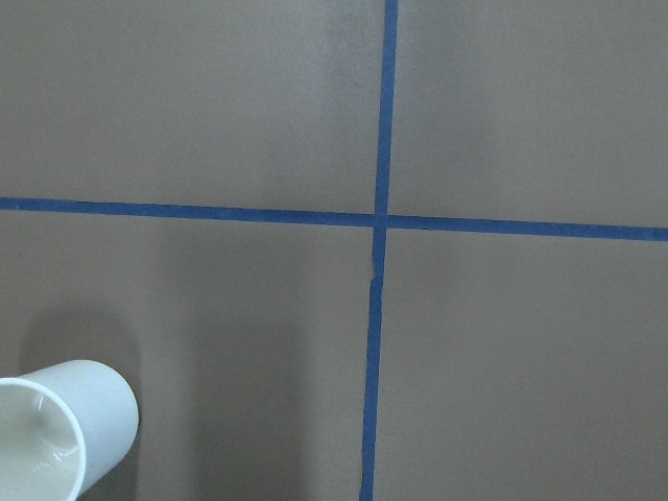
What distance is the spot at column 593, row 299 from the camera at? 36.5 centimetres
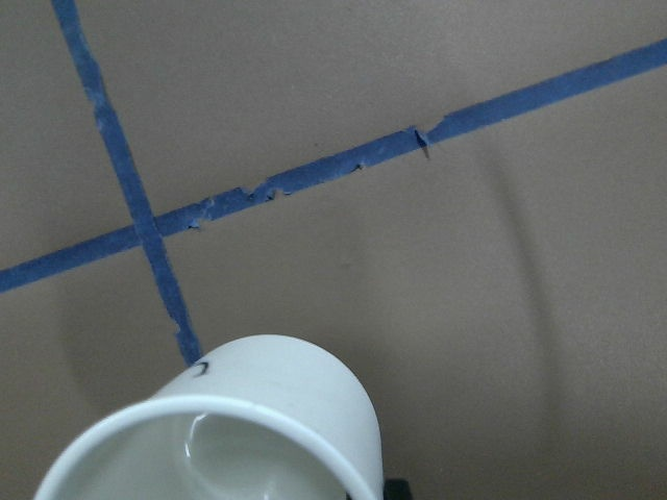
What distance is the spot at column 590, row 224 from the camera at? 19.8 centimetres
